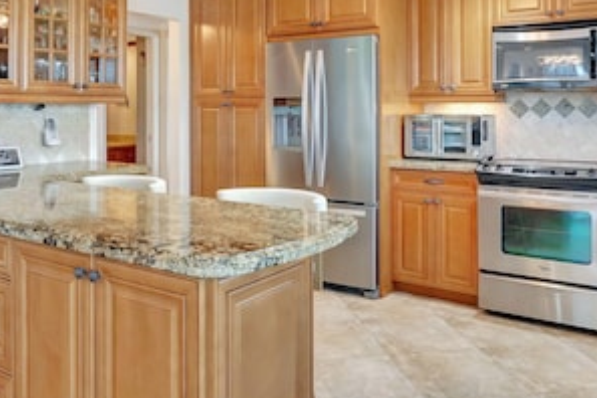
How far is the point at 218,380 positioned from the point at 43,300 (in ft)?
2.22

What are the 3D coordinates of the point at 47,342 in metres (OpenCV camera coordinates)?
(-0.74, 0.42, 1.86)

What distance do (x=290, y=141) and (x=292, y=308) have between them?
292 centimetres

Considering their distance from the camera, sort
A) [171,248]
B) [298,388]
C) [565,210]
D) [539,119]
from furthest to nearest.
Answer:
[539,119]
[565,210]
[298,388]
[171,248]

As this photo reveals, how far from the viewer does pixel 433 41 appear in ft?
14.6

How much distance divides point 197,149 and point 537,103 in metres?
2.65

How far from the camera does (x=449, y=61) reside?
4.39 metres

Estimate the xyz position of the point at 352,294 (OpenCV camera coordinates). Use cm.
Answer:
(38, 66, 448)

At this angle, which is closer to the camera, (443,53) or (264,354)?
(264,354)

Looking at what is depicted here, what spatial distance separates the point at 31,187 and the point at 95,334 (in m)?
1.25

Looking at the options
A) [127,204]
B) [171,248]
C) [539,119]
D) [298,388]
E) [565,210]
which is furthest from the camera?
[539,119]

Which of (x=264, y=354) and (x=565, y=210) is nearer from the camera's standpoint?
(x=264, y=354)

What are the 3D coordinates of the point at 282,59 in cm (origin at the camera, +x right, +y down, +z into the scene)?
(-12, -104, 454)

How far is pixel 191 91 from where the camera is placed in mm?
5148

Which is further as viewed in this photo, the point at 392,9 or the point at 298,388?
the point at 392,9

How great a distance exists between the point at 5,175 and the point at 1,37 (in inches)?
30.8

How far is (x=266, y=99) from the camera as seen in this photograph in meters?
4.68

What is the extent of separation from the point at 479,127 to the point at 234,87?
189 cm

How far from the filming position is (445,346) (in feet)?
11.5

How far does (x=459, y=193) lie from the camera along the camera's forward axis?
4.17m

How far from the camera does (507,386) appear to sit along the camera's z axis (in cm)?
301

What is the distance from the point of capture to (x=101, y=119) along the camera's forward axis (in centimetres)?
429

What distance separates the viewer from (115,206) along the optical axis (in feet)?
7.10
